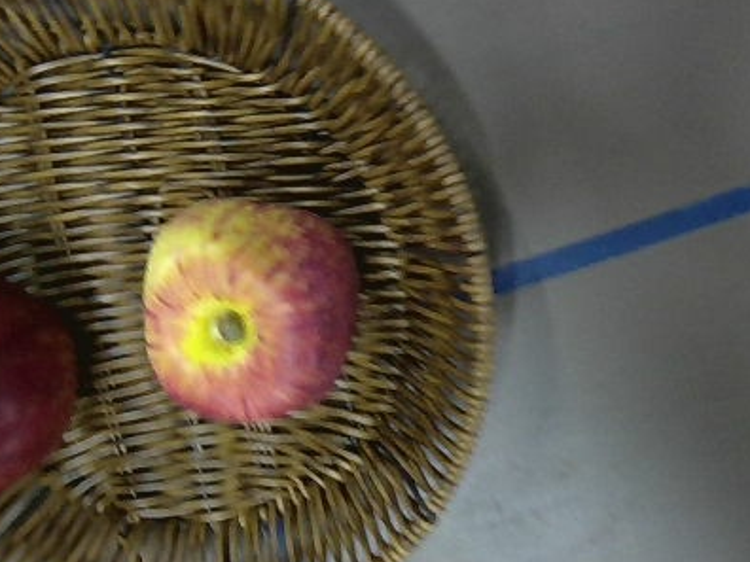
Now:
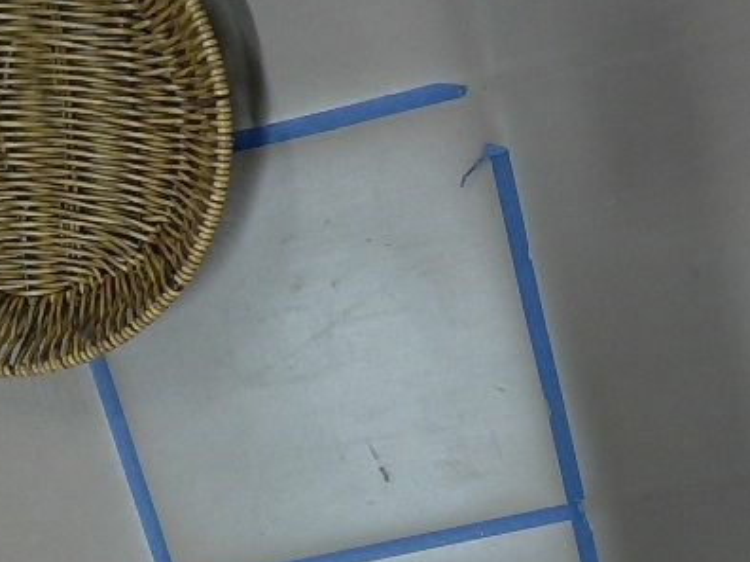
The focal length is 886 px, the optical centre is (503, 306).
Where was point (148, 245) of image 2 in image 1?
[366, 442]
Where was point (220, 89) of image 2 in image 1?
[473, 242]
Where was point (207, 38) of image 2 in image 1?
[449, 173]
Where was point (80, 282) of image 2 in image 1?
[278, 498]
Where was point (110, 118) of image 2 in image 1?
hidden
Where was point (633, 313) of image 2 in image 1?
out of view
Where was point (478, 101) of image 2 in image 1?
out of view
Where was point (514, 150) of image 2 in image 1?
out of view
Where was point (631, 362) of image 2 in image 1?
out of view
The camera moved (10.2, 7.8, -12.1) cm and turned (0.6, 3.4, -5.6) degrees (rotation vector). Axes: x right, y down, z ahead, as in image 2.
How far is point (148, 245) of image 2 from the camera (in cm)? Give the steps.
In image 1: (366, 442)
Lens distortion: small
Corrected for the turn = (366, 442) rotated by (-0.6, -3.4, 5.6) degrees = (298, 436)
Disparity in y = 436 - 245 = 191 px
Pixels from centre = 436 - 306 = 130 px
Depth = (focal length · move down - pixels from centre · move ahead) / disparity = (886 · 7.8 - 130 · (-12.1)) / 191 = (6910.8 - (-1573)) / 191 = 8483.8 / 191 = 44.4 cm
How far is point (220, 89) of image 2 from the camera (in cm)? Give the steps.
In image 1: (473, 242)
Lens distortion: small
Corrected for the turn = (473, 242) rotated by (-0.6, -3.4, 5.6) degrees = (426, 246)
Disparity in x = 426 - 220 = 206 px
Pixels from centre = 426 - 503 = -77 px
Depth = (focal length · move right - pixels from centre · move ahead) / disparity = (886 · 10.2 - (-77) · (-12.1)) / 206 = (9037.2 - 931.7) / 206 = 8105.5 / 206 = 39.3 cm
